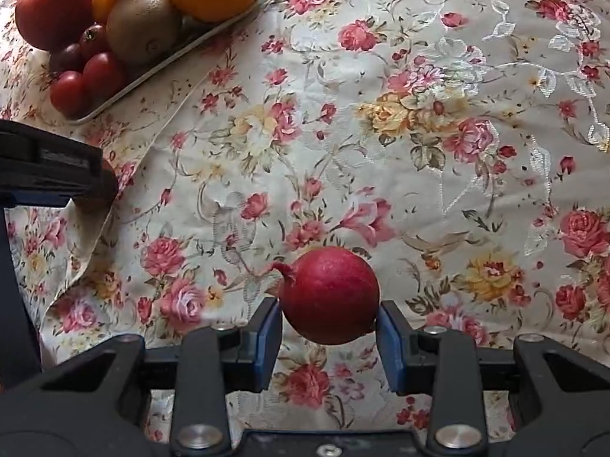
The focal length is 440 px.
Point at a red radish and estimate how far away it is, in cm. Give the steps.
Position in the image: (328, 298)
Edge pixels: (318, 248), (342, 343)
Size in the image = √((342 − 318)² + (343 − 248)²) = 98 px
Real size ≈ 3.1 cm
Depth = focal length × real size / size in the image = 440 × 3.1 / 98 = 13.9 cm
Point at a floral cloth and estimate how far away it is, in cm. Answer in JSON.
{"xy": [509, 74], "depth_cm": 22.1}
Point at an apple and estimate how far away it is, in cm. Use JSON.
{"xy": [52, 7], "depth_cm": 26.4}
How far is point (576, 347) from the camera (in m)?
0.18
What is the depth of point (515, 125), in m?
0.21
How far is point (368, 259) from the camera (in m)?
0.21
